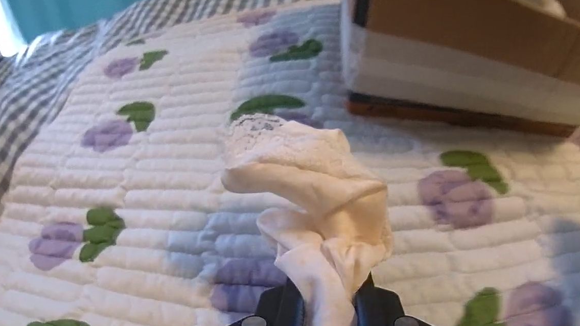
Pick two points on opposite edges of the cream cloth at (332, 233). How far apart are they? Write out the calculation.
Physical size ≈ 3.9 cm
Edge pixels: (276, 258), (386, 210)
Size in pixels = √((386 - 276)² + (258 - 210)²) = 120 px
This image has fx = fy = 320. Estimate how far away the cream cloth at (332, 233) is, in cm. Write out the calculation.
Distance = focal length · physical size / size in pixels = 320 · 3.9 / 120 = 10.4 cm
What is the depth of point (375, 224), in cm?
10.3
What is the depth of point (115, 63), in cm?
26.0
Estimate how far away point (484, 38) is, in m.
0.146
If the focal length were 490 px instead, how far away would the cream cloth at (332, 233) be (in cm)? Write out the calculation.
Distance = focal length · physical size / size in pixels = 490 · 3.9 / 120 = 15.9 cm
